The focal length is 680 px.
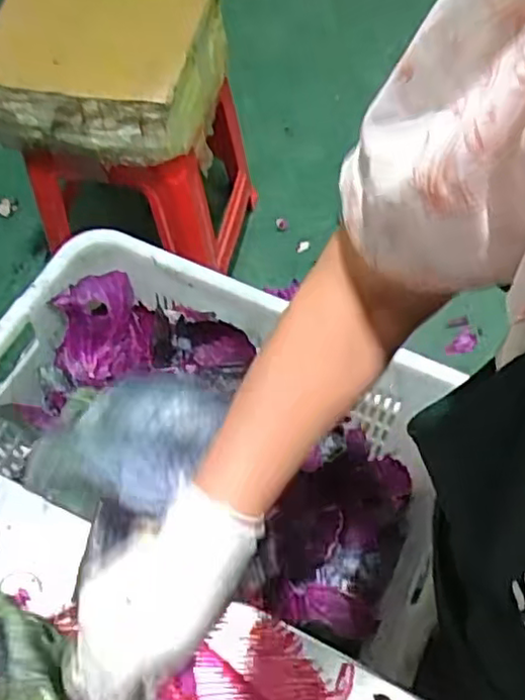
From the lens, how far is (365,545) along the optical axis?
90.6cm

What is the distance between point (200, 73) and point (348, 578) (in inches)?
28.99

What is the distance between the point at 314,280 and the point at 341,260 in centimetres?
2.1

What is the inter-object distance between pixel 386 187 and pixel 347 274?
82 millimetres

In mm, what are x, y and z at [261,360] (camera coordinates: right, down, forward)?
(-1, 6, 402)

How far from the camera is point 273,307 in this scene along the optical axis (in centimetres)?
85.0

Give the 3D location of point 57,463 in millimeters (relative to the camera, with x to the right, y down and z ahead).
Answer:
(-153, 84, 510)

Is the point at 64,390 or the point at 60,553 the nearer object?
the point at 60,553

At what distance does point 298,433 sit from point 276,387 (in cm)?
3.4

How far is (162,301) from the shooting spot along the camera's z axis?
0.94 m

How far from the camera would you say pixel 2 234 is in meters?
1.43

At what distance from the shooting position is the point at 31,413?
2.785 ft

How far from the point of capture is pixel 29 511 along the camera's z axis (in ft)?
1.73

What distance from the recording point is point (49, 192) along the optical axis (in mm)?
1138

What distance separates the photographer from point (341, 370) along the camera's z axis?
40.2 cm

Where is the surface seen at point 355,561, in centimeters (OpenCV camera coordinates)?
(12.0, 27.3, 89.7)

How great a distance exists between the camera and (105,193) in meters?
1.12

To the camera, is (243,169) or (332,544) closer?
(332,544)

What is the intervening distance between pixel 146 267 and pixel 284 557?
414 millimetres

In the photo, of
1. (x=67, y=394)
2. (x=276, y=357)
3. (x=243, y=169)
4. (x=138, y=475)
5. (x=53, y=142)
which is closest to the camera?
(x=276, y=357)

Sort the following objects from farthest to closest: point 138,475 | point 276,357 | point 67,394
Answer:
point 67,394 > point 138,475 > point 276,357

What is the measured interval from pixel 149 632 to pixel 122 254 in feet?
1.85

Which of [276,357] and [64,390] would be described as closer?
[276,357]
